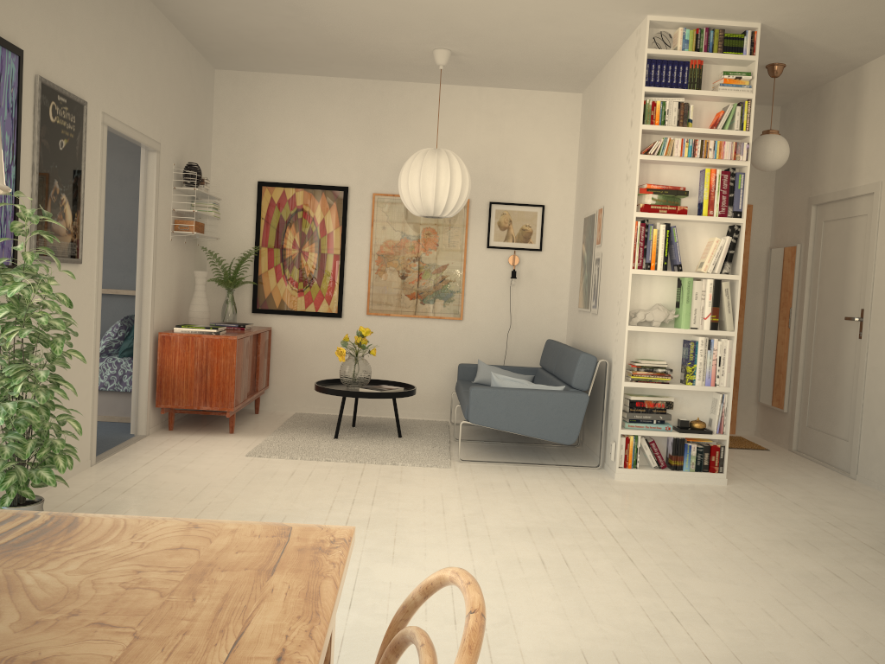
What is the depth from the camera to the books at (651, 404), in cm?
496.2
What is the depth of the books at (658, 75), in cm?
486.5
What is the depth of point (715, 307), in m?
4.917
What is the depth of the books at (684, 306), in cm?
493.6
